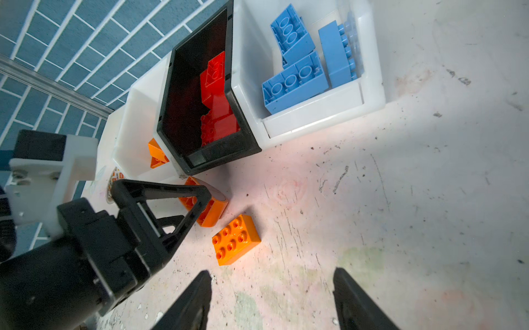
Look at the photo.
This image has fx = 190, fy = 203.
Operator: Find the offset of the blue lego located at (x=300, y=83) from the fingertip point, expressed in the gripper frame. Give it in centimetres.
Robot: right 3.3 / up 7.8 / forward 15.0
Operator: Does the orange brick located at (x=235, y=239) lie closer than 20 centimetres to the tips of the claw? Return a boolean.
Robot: True
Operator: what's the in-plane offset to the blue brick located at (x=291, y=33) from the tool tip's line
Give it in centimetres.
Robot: right 2.5 / up 12.3
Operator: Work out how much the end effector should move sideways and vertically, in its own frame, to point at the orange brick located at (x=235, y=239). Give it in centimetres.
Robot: left 3.5 / down 6.5
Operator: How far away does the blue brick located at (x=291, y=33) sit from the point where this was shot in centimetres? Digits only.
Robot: 20.7
